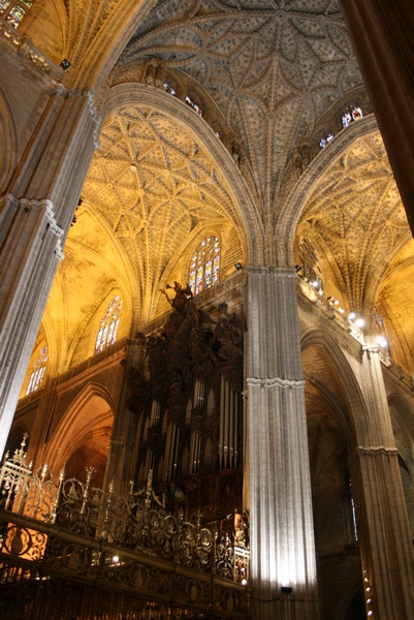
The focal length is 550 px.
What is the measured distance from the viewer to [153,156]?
1781cm

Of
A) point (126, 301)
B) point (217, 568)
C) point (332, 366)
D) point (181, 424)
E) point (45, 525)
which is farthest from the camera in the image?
point (126, 301)

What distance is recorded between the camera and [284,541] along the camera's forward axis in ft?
36.0

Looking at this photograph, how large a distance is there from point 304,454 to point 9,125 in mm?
9049

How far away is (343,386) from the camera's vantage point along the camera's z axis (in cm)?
1714

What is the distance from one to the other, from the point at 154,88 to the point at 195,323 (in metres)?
6.67

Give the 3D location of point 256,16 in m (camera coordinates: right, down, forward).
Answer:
(1.45, -8.62, 16.00)

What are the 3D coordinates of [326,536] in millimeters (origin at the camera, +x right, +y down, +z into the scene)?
(4275, 8090, 19469)

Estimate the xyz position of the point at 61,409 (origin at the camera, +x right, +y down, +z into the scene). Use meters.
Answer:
(-5.35, 3.66, 20.03)

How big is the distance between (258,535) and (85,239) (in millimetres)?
13295

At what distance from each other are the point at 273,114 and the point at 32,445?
46.6ft

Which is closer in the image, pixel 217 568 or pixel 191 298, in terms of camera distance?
pixel 217 568

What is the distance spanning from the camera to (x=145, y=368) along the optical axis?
17734 millimetres

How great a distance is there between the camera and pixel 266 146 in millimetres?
17453

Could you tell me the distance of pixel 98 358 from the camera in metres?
19.7

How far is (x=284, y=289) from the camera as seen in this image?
15016 millimetres

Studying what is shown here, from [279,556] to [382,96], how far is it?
9.00 m

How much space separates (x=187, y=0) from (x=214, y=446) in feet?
39.4

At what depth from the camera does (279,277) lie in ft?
50.1

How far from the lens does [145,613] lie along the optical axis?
28.3 feet

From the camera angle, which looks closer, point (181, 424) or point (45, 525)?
point (45, 525)

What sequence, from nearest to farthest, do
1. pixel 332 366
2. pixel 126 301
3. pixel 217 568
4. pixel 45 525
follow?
1. pixel 45 525
2. pixel 217 568
3. pixel 332 366
4. pixel 126 301

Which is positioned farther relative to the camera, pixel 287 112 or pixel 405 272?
pixel 405 272
